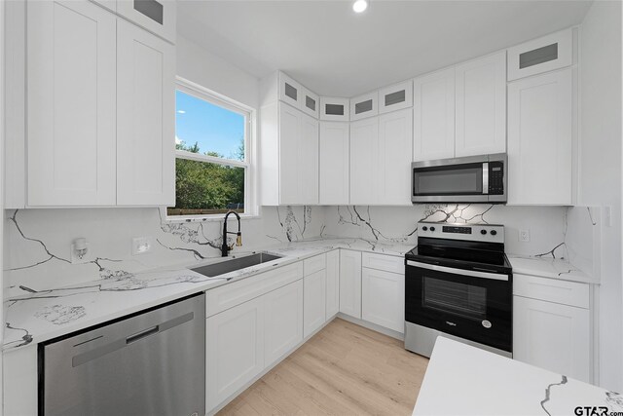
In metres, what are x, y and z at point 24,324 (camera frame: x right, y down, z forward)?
(-1.16, 0.47, 0.99)

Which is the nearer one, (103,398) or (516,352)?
(103,398)

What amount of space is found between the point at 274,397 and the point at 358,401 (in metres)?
0.59

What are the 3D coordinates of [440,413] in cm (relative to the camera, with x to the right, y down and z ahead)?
(29, 46, 54)

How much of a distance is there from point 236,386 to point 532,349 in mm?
2144

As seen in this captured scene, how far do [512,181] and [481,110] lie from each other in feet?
2.27

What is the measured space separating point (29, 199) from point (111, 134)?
1.49 feet

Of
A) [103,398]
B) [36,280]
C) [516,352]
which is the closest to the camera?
[103,398]

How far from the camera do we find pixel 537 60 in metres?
1.97

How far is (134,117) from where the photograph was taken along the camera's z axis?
139 centimetres

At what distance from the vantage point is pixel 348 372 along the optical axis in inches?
78.9

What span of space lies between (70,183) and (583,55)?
3334 mm

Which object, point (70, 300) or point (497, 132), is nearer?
point (70, 300)

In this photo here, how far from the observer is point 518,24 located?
1.83 meters

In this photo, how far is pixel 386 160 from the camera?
2.76 m

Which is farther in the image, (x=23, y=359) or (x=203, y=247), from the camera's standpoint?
(x=203, y=247)

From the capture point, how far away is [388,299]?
2.47 m

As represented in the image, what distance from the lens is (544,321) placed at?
5.72 ft

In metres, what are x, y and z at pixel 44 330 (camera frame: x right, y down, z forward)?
(-1.04, 0.48, 0.94)

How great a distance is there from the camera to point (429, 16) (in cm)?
175

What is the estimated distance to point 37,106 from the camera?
1.07 m

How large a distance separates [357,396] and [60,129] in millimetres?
2378

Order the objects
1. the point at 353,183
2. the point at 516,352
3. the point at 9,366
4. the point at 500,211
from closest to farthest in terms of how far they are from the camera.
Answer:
the point at 9,366 < the point at 516,352 < the point at 500,211 < the point at 353,183
